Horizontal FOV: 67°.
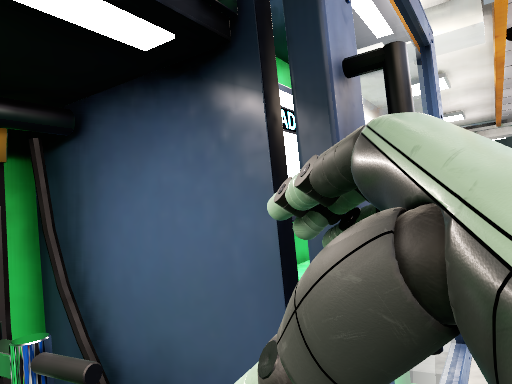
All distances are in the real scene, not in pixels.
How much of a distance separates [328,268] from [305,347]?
22mm

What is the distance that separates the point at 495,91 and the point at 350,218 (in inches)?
234.09

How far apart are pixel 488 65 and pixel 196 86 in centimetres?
493.9

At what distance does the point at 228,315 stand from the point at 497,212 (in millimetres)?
366

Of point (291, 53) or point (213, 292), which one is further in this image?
point (213, 292)

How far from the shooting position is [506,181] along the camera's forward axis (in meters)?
0.077

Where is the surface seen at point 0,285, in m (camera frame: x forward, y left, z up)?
(0.469, 0.308, -0.113)

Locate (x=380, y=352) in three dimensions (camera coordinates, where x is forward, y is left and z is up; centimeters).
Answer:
(9.0, -2.9, -3.7)

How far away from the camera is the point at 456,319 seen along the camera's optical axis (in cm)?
7.9

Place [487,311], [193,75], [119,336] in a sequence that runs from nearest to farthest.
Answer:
1. [487,311]
2. [193,75]
3. [119,336]

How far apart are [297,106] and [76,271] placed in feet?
1.311

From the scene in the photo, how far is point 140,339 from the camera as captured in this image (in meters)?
0.480

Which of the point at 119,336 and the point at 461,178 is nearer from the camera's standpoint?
the point at 461,178

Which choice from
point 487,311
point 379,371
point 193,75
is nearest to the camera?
point 487,311

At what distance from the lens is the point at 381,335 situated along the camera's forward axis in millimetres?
89

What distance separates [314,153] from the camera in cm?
33.9

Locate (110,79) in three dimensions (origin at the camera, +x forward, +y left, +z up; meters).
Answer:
(0.469, 0.176, 0.136)

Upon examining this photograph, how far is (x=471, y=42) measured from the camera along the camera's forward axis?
10.002 feet

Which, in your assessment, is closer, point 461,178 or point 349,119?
point 461,178

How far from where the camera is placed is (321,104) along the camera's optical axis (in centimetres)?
33.5

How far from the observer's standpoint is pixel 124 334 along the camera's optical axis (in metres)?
0.496

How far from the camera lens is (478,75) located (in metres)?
4.716

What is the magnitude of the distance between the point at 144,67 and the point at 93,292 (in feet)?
1.003
